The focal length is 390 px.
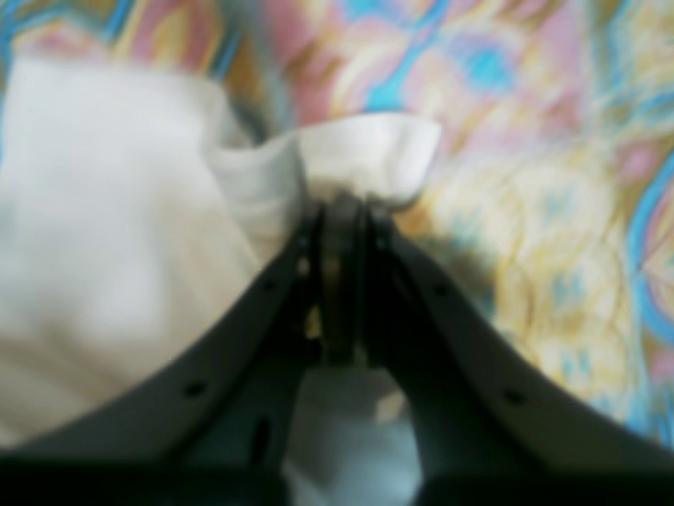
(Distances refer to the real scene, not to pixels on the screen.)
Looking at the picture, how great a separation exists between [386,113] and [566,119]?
58mm

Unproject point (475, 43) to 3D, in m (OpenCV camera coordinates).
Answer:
(0.043, -0.065, 0.118)

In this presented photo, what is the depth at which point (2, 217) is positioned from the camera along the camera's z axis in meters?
0.135

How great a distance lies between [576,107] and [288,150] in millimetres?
93

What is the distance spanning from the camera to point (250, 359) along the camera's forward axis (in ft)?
0.215

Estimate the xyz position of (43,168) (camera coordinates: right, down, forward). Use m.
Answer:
(-0.097, -0.028, 0.131)

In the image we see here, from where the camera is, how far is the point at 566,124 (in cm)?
12.1

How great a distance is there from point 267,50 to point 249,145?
0.030m

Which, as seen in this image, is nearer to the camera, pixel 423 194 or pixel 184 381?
pixel 184 381

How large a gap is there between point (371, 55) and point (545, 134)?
0.061 meters

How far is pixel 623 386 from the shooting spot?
5.24 inches

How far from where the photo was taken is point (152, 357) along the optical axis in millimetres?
140

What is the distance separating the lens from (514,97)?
12.0cm

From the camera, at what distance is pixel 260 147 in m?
0.126

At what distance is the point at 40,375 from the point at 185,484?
14.1 cm

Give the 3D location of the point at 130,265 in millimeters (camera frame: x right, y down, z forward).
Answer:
(-71, 4, 135)

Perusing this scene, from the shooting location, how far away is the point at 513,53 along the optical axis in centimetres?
11.8

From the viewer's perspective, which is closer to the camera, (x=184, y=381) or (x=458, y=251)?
(x=184, y=381)

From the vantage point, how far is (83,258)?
0.136m

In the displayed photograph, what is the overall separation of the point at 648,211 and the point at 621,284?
2.6 centimetres

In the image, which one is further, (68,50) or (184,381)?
(68,50)
